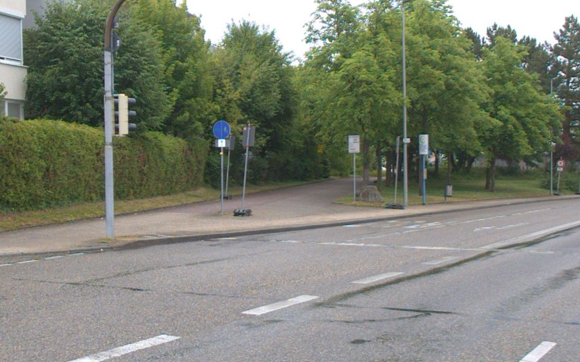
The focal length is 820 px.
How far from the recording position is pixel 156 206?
95.9 ft

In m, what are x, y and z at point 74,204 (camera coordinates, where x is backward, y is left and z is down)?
(-24.66, 6.56, 0.70)

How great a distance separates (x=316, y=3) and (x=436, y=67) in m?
7.49

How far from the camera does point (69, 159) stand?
929 inches

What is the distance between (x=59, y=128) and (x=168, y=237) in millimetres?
6274

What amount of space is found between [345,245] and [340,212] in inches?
552

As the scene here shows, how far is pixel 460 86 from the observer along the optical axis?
41.9m

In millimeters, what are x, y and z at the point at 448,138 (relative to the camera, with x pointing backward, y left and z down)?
(-48241, -9076, -2359)

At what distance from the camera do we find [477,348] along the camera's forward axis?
7.39 m

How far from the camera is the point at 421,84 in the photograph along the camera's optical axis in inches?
1662

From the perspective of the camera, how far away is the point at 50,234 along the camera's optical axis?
1838 centimetres

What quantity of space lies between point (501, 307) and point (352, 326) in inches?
85.2

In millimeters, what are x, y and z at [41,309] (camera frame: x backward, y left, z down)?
(-9254, 2855, 1413)

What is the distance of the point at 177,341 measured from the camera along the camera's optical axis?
7.45m

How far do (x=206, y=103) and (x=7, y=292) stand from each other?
29.3 meters

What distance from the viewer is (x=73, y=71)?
91.4ft

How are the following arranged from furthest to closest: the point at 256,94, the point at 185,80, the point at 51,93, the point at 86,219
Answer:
1. the point at 256,94
2. the point at 185,80
3. the point at 51,93
4. the point at 86,219

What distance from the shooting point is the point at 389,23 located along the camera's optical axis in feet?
121

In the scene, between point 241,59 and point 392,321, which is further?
point 241,59

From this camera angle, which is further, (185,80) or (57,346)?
(185,80)

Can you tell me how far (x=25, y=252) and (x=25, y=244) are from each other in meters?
1.11

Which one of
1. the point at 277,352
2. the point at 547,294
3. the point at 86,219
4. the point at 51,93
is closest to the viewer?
the point at 277,352
